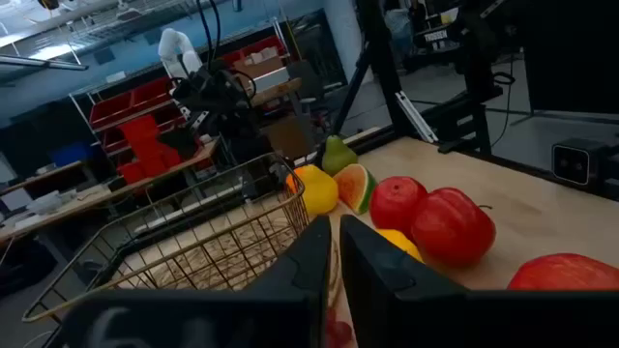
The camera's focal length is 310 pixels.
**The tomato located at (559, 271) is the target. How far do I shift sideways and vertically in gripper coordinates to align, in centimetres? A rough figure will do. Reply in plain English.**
The in-plane displacement from the gripper axis to the tomato located at (559, 271) amounts to 16 centimetres to the right and 8 centimetres down.

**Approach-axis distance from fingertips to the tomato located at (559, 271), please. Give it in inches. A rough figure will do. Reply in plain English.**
The remaining forward travel before the fingers are even with the tomato located at (559, 271) is 3 inches.

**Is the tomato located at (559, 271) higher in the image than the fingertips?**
No.

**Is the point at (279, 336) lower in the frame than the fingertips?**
Yes.

